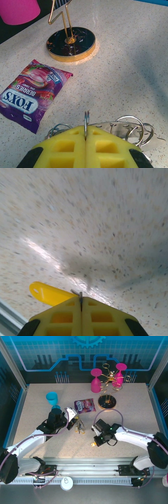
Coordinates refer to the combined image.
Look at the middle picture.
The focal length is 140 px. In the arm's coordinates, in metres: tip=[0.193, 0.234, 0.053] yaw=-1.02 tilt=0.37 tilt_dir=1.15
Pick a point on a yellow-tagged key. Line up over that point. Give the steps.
Yellow-tagged key: pixel (46, 293)
Going straight down, the gripper lands at: (91, 281)
Gap right in the image ≈ -0.043 m
Gap up in the image ≈ -0.011 m
Image right, in the arm's axes = (cos(yaw), sin(yaw)) = (cos(-1.02), sin(-1.02)) = (0.523, -0.852)
Image up, in the arm's axes = (-sin(yaw), cos(yaw)) = (0.852, 0.523)
Move = gap right × image right + gap up × image up = -0.043 × (0.523, -0.852) + (-0.011) × (0.852, 0.523) = (-0.032, 0.031) m
New position = tip + move = (0.193, 0.234) + (-0.032, 0.031) = (0.161, 0.265) m
Length of the move = √((-0.032)² + 0.031²) = 0.045 m
Lined up before moving (within 0.02 m)? 0.045 ≥ 0.02, so no
